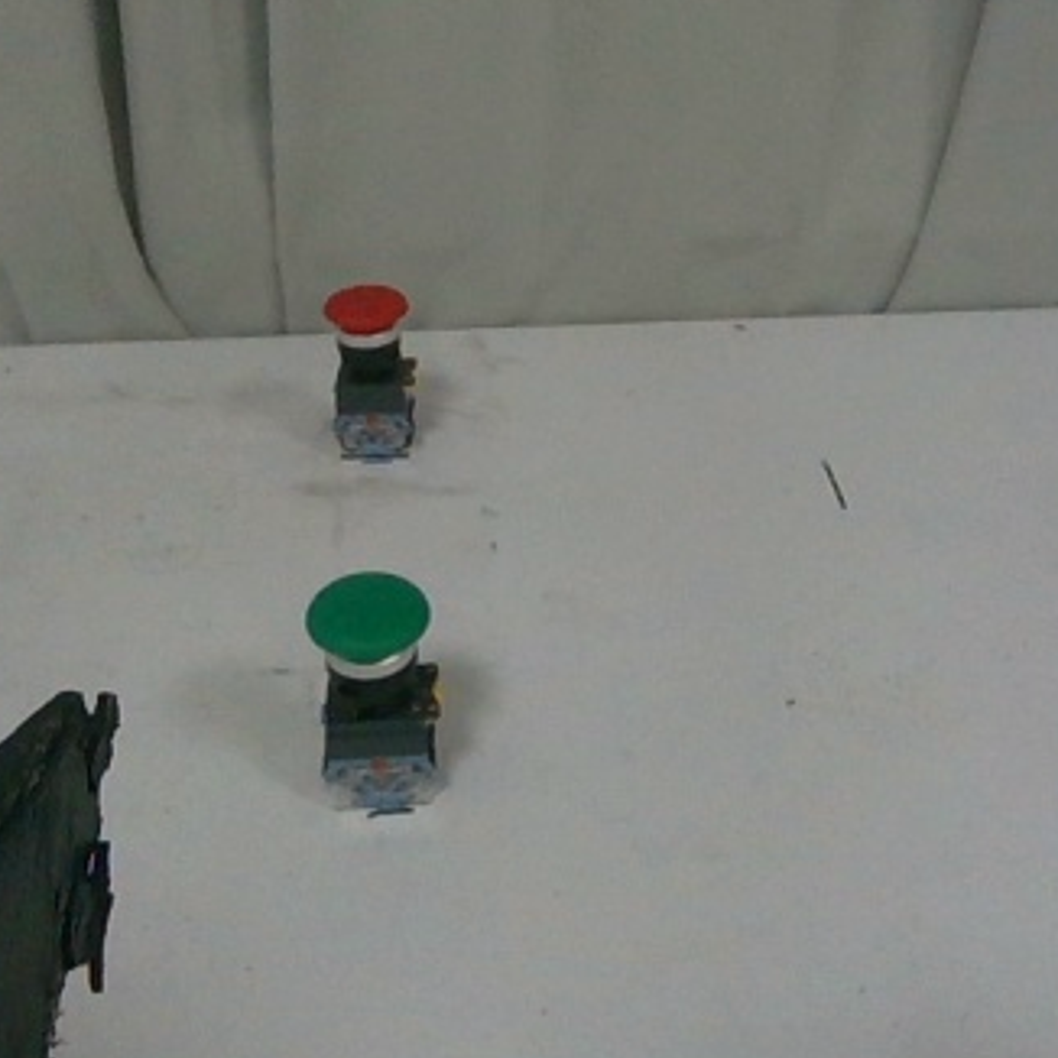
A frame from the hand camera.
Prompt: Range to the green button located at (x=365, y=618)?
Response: 40.4 centimetres

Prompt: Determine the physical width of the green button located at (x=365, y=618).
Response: 3.6 centimetres

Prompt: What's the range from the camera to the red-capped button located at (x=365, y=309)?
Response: 58.4 centimetres

